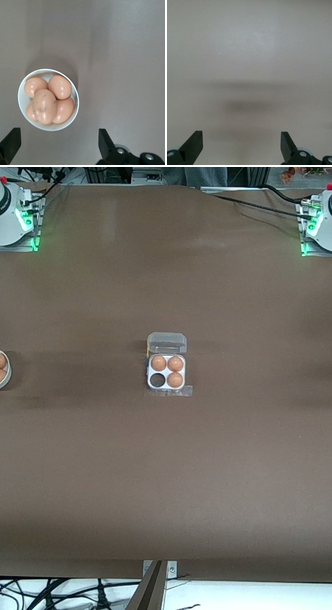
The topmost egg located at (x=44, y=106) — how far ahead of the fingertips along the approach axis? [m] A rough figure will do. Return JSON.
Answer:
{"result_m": 0.04}
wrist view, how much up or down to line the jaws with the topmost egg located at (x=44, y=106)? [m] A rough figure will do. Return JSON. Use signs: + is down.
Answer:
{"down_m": -0.02}
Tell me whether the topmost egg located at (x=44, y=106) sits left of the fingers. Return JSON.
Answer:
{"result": true}
